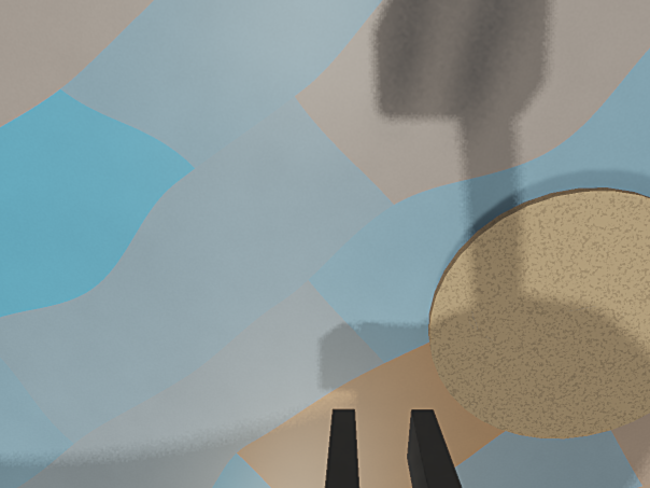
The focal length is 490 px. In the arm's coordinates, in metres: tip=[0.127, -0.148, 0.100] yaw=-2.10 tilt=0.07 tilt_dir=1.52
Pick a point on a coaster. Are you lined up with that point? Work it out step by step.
Coaster: at (566, 314)
Where the gripper would land: (378, 324)
Offset right in the image: about 0.063 m
Offset up in the image: about 0.010 m
Image right, in the arm's axes = (cos(yaw), sin(yaw)) = (cos(-2.10), sin(-2.10)) = (-0.505, -0.863)
Image up, in the arm's axes = (-sin(yaw), cos(yaw)) = (0.863, -0.505)
Move = offset right * image right + offset up * image up = 0.063 * (-0.505, -0.863) + 0.010 * (0.863, -0.505) = (-0.023, -0.059) m
New position = tip + move = (0.127, -0.148) + (-0.023, -0.059) = (0.104, -0.207) m
Distance to move = sqrt((-0.023)^2 + (-0.059)^2) = 0.063 m
Lined up (within 0.02 m)? 0.063 >= 0.02, so no
